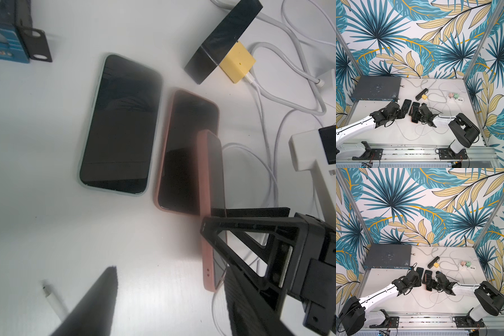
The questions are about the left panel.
In the gripper's forward direction, the gap from the tips to the pale green case near 121,122 measures 145 mm.
The yellow charger near 237,62 lies roughly 280 mm from the fingertips.
Depth aside, aligning with the pale green case near 121,122 needs a move of 54 mm left and 35 mm up.
The arm's lateral step to align the jaws with the black box near 221,38 is 65 mm right.
The black box near 221,38 has a depth from the camera of 236 mm.
